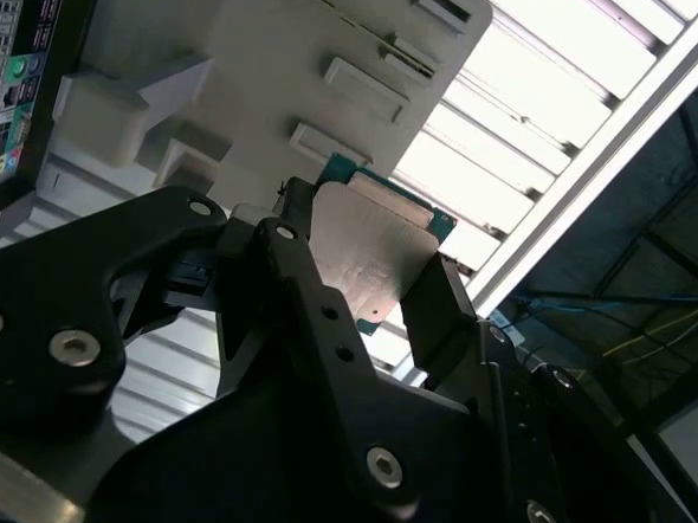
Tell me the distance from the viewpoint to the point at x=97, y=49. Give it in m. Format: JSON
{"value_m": 0.29}
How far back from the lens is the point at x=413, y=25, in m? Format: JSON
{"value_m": 0.29}
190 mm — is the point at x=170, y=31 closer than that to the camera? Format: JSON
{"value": false}
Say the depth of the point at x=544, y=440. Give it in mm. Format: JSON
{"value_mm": 85}
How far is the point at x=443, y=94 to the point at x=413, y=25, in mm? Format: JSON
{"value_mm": 47}
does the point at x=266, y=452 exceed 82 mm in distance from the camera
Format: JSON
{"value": false}
